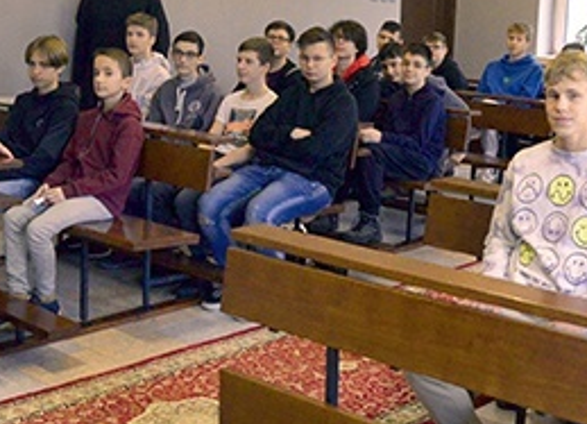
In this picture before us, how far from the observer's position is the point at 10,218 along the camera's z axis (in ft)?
13.6

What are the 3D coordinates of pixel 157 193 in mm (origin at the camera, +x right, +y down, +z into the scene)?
(-623, -84, 5055)

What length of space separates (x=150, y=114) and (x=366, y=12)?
11.5ft

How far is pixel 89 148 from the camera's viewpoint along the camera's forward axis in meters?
4.43

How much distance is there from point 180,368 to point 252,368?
25cm

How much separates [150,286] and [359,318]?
2.32 meters

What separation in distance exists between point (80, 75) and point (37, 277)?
2824mm

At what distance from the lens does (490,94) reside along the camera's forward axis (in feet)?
24.9

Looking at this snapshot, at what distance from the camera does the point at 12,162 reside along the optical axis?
3.54m

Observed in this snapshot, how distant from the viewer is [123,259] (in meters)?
5.29

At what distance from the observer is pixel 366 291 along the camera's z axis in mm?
2452

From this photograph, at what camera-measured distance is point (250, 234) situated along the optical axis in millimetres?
2707

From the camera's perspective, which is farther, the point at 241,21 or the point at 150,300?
the point at 241,21

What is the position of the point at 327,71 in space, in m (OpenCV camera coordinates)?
(0.14, -0.60, 4.67)

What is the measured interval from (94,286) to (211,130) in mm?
1013

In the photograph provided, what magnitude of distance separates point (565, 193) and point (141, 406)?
4.95 feet

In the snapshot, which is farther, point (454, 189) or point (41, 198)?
point (41, 198)

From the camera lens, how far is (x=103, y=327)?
167 inches

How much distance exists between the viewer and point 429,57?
19.6 feet

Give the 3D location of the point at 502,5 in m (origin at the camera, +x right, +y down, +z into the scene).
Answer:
(1.87, -1.85, 9.80)

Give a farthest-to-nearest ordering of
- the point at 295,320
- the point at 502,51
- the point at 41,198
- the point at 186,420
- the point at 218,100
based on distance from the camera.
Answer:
the point at 502,51, the point at 218,100, the point at 41,198, the point at 186,420, the point at 295,320

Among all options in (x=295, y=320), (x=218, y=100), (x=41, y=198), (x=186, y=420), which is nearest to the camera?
(x=295, y=320)

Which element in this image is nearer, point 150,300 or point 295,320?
point 295,320
